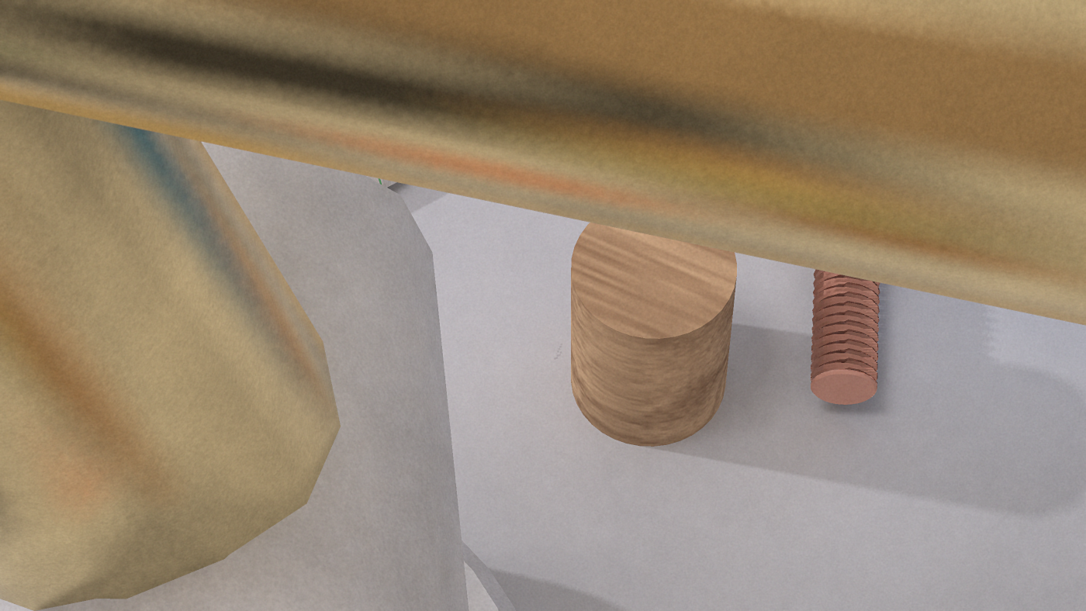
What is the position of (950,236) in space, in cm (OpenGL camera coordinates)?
(4.9, 0.8, -32.3)

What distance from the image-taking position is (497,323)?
65.0cm

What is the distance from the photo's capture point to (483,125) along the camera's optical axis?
30.4cm

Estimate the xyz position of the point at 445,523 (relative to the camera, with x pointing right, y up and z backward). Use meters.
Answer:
(-0.017, -0.038, -0.467)

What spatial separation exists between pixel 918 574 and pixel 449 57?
34.4cm

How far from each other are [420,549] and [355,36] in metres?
0.172

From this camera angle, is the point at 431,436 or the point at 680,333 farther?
the point at 680,333

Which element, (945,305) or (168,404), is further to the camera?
(945,305)

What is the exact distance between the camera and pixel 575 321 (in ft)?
1.994

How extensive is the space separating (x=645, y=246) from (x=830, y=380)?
0.057 m

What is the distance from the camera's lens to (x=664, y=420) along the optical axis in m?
0.622

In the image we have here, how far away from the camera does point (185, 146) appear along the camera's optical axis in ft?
1.273

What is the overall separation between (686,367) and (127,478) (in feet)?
0.745

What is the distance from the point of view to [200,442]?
1.323 feet

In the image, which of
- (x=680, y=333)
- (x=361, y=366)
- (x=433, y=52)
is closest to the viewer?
(x=433, y=52)

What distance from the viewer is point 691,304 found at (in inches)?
23.36

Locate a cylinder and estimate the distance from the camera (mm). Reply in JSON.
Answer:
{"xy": [649, 333], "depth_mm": 590}

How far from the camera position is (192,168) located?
1.276 ft
